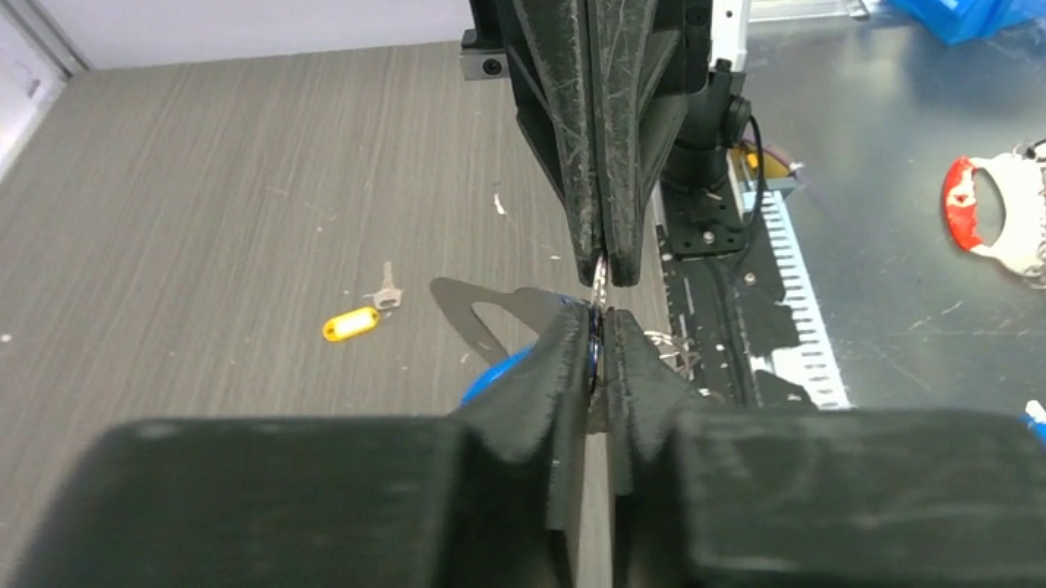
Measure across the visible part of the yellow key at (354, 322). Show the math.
Physical size ≈ 5.0 cm
Edge pixels: (323, 334), (378, 314)
Apparent size = sqrt((378 - 323)^2 + (334 - 314)^2) = 59 px
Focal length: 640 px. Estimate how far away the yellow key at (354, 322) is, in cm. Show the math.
Distance from the camera = focal length * physical size / apparent size = 640 * 5.0 / 59 = 54.2 cm
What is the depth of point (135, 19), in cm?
78.0
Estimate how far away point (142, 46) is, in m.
0.809
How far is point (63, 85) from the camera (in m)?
0.792
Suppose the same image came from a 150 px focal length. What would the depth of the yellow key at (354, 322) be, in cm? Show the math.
Distance from the camera = focal length * physical size / apparent size = 150 * 5.0 / 59 = 12.7 cm
